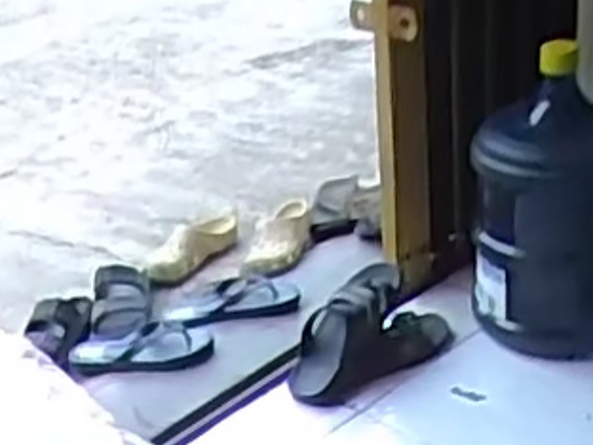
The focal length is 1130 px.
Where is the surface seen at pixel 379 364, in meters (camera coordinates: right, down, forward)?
(0.137, 0.235, 1.888)

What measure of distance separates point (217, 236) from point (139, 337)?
1.523 ft

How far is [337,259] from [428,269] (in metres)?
0.194

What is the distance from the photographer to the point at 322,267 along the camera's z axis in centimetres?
223.4

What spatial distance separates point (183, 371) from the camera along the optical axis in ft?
6.560

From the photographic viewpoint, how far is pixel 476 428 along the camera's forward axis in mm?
1753

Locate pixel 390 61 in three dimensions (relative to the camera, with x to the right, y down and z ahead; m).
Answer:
(0.147, -0.252, 1.807)

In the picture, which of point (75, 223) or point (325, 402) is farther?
point (75, 223)

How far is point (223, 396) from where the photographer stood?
1930 millimetres

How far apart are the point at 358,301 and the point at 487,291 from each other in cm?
22.6

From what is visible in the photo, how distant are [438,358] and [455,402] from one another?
0.104 m

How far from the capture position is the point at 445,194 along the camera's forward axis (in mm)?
2074

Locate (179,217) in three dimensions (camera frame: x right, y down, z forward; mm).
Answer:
(-277, -11, 2679)

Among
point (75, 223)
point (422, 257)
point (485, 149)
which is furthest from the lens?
point (75, 223)

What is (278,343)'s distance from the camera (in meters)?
2.039

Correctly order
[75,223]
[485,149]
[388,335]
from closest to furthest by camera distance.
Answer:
1. [485,149]
2. [388,335]
3. [75,223]

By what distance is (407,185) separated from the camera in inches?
78.25

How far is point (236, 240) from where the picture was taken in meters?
2.468

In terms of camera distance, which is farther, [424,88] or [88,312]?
[88,312]

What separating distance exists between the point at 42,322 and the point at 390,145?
2.347 ft

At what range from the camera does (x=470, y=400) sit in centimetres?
181.2

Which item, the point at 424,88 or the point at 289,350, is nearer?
the point at 424,88

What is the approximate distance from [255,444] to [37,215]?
1.202 m
